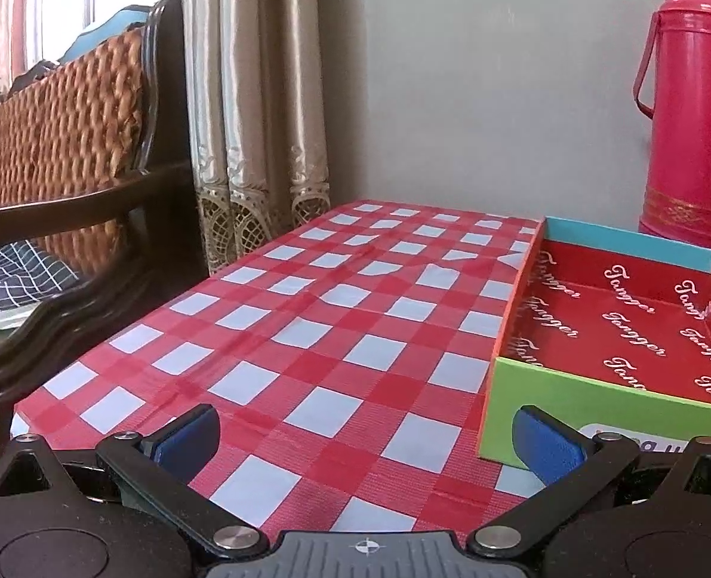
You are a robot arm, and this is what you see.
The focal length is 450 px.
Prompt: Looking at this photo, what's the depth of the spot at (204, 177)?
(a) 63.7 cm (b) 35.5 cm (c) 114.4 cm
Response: (a) 63.7 cm

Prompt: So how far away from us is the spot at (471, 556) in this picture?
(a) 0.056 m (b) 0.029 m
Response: (a) 0.056 m

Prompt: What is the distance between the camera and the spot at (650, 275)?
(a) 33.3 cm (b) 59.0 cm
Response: (a) 33.3 cm

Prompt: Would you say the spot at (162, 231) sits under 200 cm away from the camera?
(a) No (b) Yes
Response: (b) Yes

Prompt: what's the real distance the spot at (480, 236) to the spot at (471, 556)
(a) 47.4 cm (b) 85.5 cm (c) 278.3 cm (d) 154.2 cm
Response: (a) 47.4 cm

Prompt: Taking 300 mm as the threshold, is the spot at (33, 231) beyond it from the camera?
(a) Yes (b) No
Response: (a) Yes

